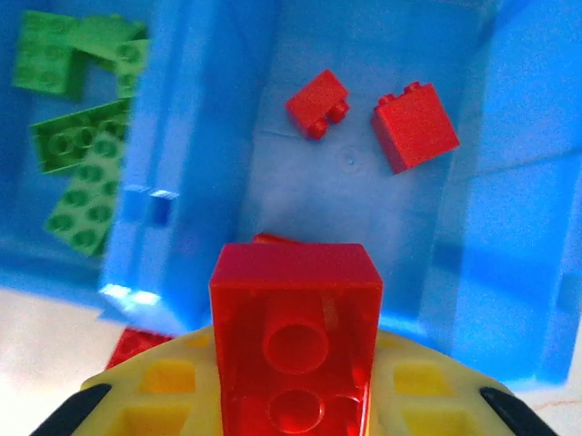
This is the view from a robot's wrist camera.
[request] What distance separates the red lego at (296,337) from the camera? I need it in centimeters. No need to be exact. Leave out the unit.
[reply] 6
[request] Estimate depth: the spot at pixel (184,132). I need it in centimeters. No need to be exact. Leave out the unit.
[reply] 12
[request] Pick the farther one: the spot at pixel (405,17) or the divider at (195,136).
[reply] spot at pixel (405,17)
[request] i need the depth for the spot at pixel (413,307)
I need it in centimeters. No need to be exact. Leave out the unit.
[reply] 23
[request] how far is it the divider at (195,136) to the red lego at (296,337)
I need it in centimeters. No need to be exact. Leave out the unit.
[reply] 9
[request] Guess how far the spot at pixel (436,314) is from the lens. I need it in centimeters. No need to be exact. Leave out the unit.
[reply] 20
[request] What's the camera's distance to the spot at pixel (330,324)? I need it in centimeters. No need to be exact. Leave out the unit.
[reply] 6
